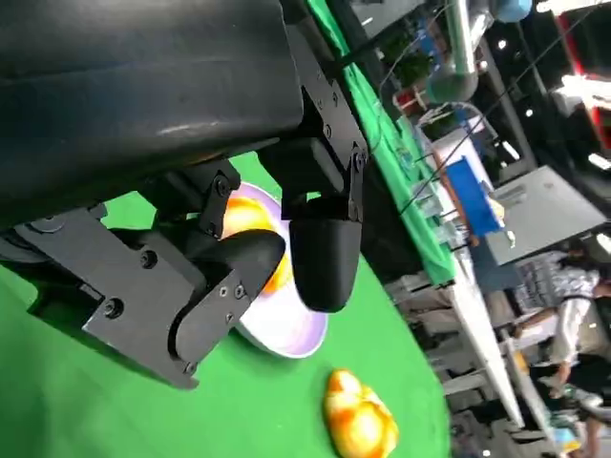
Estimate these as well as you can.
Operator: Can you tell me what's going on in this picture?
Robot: A black robot gripper is held over a green surface with a pale purple dish holding something orange and yellow, a yellow-orange item beside it, and a busy indoor space with people in the background.
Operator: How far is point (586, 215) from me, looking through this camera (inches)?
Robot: 53.9 inches
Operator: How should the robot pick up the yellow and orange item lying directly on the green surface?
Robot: Close the fingers around it slowly and gently, in case it is soft enough to squash.
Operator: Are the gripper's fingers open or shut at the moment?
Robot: The fingers look open, with a gap between their tips.
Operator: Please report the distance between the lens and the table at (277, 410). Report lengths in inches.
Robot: 13.0 inches
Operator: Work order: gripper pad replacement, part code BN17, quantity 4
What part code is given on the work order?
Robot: BN17
